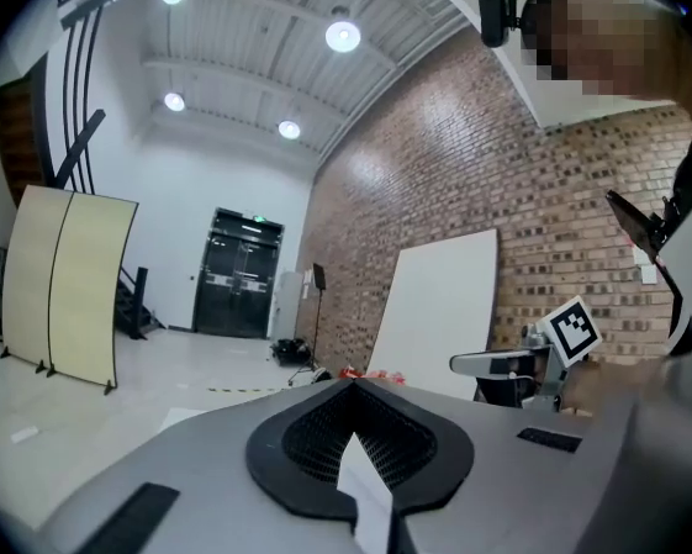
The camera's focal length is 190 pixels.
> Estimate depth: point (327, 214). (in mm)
3943 mm
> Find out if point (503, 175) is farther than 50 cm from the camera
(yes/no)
yes
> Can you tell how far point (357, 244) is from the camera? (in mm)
2617 mm
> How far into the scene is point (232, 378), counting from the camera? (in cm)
213.5 cm
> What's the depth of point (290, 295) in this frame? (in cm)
434.5 cm
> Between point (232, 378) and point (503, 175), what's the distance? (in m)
3.626 m
